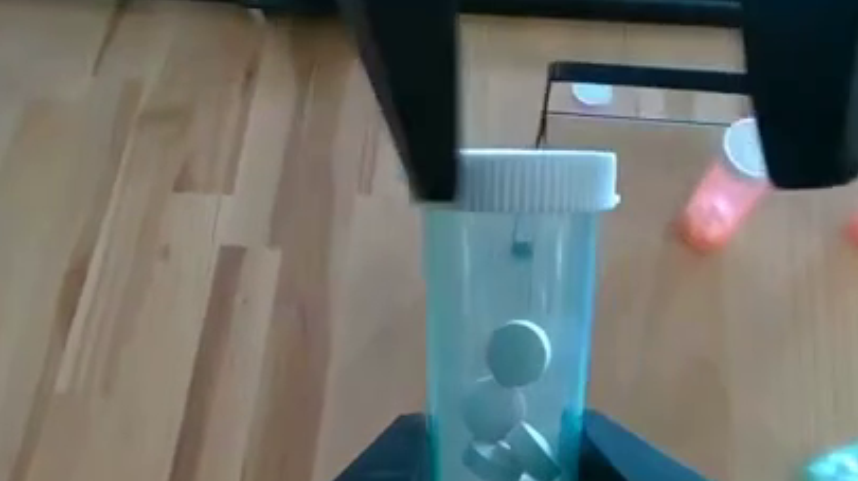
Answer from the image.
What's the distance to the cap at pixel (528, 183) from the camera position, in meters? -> The camera is 0.086 m from the cap at pixel (528, 183).
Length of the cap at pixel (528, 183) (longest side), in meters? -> Looks like 0.020 m.
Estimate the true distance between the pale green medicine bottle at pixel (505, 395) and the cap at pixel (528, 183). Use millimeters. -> ~28 mm
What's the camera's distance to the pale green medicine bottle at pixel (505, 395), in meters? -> 0.093 m, roughly.
